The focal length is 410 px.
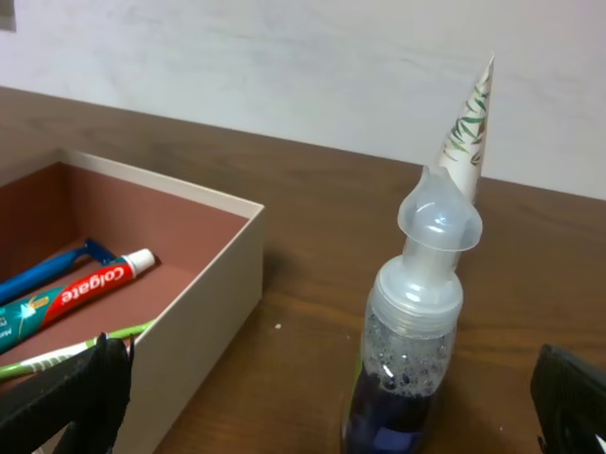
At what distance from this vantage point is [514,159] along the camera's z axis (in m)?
0.55

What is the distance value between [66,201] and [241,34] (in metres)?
0.33

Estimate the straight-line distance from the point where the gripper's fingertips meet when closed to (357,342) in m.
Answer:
0.23

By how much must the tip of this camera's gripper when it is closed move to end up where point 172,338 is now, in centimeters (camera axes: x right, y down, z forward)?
(-7.4, 2.4, 12.4)

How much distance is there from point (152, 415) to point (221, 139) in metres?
0.45

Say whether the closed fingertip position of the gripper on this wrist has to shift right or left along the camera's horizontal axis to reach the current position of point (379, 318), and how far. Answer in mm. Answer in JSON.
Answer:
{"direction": "right", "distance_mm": 28}

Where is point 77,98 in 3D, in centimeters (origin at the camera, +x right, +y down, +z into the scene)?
(-36.0, -20.6, 67.7)

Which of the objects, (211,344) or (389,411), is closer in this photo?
(389,411)

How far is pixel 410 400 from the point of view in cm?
18.3

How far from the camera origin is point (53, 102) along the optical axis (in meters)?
0.67

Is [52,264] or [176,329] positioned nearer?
[176,329]

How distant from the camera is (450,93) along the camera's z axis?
1.726 feet

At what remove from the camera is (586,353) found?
323mm

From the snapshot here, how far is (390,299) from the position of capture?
17.2cm

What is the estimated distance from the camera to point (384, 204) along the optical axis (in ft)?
1.61

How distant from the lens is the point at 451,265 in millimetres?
164

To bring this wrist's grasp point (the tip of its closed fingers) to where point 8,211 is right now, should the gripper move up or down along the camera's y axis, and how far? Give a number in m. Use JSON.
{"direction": "up", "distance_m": 0.046}

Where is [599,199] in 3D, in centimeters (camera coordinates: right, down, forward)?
(42.3, -3.9, 55.4)

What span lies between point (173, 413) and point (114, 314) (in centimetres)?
10.6

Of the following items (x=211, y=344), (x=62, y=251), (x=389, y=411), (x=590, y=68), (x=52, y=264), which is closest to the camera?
(x=389, y=411)

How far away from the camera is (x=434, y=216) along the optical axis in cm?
15.5

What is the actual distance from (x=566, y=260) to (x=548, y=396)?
415 mm

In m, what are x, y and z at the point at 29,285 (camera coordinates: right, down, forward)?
(-0.210, 0.045, 0.329)

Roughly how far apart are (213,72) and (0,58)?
360mm

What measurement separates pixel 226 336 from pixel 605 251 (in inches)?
17.07

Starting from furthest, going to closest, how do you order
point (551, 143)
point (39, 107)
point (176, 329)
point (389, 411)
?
1. point (39, 107)
2. point (551, 143)
3. point (176, 329)
4. point (389, 411)
